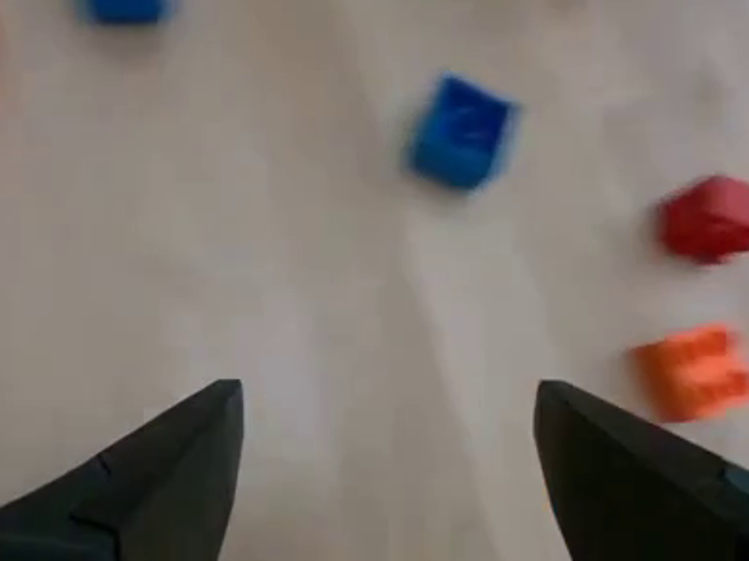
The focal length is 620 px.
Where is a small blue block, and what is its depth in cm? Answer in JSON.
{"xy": [456, 152], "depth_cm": 22.5}
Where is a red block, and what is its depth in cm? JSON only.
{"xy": [721, 217], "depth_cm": 23.5}
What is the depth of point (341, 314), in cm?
21.7
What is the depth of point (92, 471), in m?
0.070
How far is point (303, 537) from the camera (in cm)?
19.2
